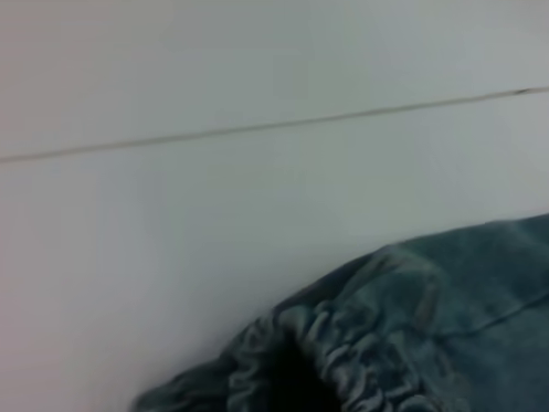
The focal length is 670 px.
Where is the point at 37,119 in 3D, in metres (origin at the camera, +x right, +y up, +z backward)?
(-0.132, 0.048, -0.374)

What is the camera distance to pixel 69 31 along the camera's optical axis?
0.443 m

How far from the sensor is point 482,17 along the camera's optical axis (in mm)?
625

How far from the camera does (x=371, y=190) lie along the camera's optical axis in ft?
1.322

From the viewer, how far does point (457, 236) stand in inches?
14.91

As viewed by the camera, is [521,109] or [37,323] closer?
[37,323]

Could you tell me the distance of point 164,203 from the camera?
0.352 metres

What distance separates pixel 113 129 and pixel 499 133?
27.5 cm

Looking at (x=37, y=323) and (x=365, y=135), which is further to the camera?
(x=365, y=135)

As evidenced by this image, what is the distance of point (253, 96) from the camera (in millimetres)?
441

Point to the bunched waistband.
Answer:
[338,372]

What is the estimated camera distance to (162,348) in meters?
0.290

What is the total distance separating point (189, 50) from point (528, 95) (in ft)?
0.892

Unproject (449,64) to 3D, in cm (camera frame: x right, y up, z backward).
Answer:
(14.0, 11.4, -54.2)

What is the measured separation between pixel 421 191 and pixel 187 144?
5.73 inches

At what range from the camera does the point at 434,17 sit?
1.965 feet

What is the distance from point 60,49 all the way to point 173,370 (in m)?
0.240

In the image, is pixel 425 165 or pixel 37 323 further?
pixel 425 165
